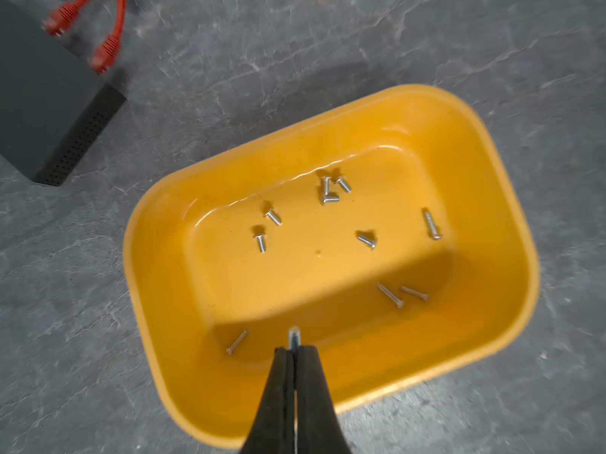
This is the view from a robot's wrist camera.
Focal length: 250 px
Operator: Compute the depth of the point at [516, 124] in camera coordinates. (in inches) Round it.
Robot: 9 in
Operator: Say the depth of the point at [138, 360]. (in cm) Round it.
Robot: 22 cm
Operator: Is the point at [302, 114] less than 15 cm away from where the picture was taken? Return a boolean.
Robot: false
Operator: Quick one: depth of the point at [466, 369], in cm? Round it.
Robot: 22 cm
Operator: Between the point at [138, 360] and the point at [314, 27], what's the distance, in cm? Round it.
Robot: 33 cm
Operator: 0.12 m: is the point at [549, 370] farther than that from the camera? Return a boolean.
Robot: true
